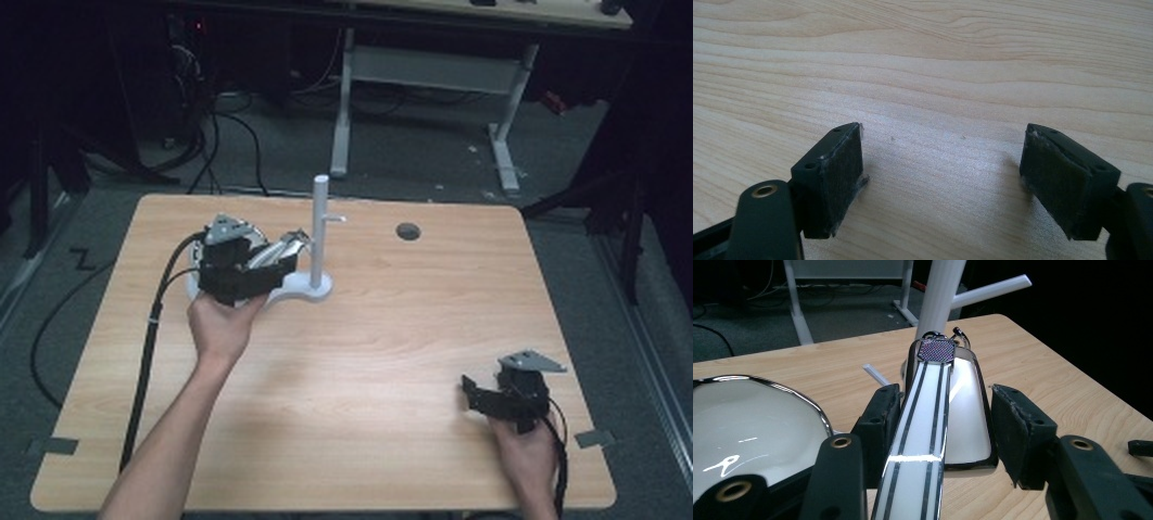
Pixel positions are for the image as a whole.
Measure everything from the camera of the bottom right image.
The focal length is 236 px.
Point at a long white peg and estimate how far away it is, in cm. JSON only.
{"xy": [988, 291], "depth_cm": 14.5}
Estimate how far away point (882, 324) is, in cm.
168.0
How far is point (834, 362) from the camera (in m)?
0.370
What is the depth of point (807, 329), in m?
1.431
